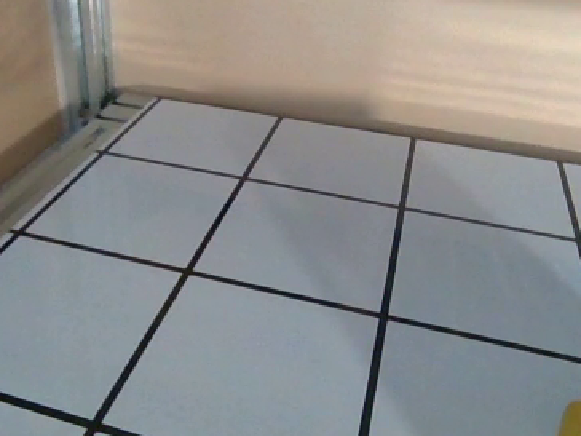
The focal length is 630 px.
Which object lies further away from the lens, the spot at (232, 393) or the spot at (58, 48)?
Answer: spot at (58, 48)
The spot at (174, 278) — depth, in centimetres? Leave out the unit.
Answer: 32
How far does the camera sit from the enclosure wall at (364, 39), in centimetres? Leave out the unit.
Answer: 48
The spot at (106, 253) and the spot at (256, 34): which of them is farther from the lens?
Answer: spot at (256, 34)
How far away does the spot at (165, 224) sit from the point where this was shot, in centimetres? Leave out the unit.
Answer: 35
